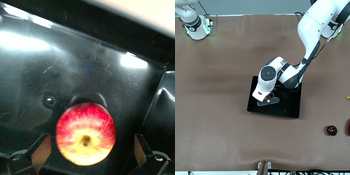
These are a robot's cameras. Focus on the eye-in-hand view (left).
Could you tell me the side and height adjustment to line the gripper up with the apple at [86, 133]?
0.6cm left, 1.4cm up
